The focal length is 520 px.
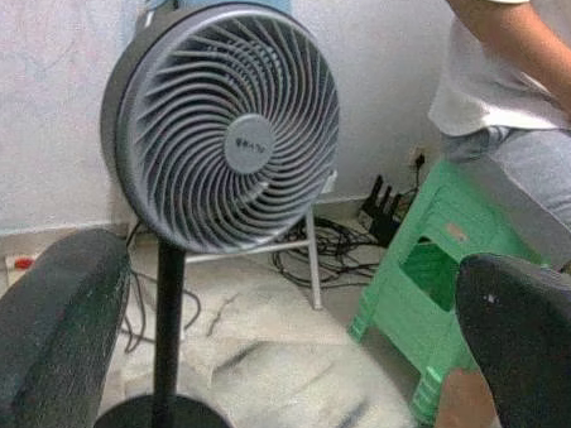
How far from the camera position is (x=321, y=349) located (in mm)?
1186

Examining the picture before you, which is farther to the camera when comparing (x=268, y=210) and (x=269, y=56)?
(x=268, y=210)

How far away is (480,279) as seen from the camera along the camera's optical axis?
0.096 meters

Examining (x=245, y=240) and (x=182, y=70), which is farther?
(x=245, y=240)

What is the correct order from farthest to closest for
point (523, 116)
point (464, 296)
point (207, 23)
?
point (523, 116) > point (207, 23) > point (464, 296)

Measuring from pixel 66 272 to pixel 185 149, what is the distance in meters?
0.413

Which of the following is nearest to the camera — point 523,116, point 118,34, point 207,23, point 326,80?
point 207,23

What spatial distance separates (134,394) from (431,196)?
2.268 feet

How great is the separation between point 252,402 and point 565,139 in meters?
0.723

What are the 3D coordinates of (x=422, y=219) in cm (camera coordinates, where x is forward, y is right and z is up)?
(101.0, 26.4, -1.1)

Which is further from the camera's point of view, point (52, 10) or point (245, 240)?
point (52, 10)

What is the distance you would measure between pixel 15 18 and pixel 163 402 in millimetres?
810

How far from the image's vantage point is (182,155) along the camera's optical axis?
479mm

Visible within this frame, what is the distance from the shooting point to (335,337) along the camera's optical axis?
1.229m

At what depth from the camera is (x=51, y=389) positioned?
0.063 meters

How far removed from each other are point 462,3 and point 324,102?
372 millimetres

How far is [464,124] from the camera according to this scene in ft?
2.788

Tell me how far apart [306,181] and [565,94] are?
17.53 inches

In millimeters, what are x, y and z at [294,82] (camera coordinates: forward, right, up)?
(510, 9, 128)

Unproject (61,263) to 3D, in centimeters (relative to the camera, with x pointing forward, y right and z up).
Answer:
(8.0, -3.5, -0.8)

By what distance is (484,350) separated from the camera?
94mm

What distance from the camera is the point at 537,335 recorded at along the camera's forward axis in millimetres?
78

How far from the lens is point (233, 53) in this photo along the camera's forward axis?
1.552 ft
